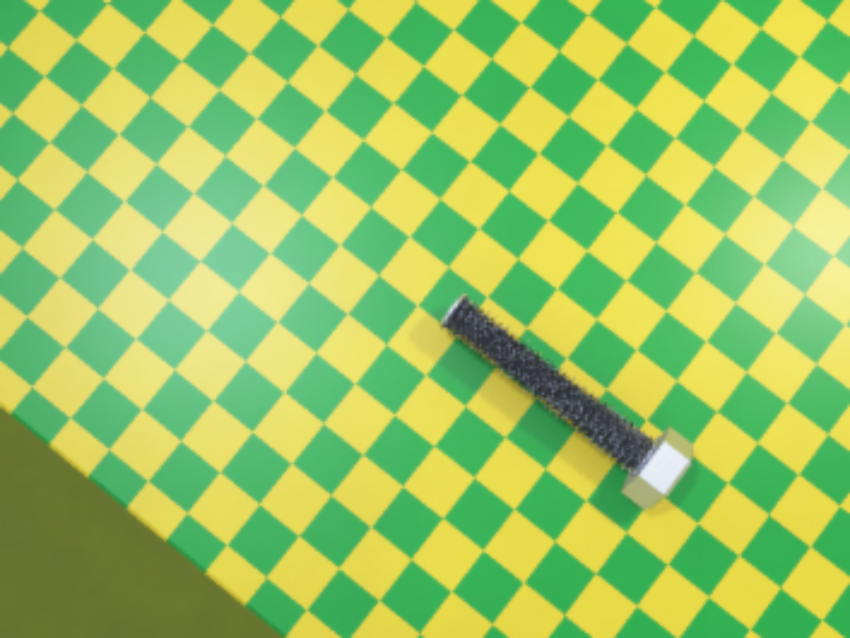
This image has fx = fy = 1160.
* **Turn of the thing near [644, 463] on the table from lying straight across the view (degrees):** 38°
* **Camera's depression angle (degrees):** 82°
